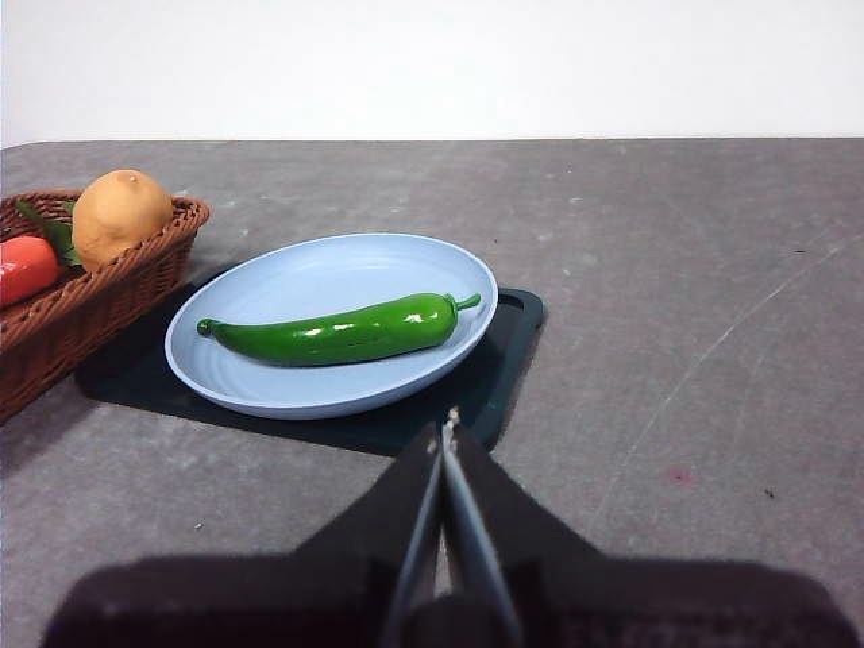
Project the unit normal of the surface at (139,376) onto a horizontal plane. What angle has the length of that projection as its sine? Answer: 3°
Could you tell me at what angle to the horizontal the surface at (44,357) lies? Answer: 65°
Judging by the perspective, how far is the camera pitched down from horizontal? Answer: 33°
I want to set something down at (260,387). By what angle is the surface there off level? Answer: 3°
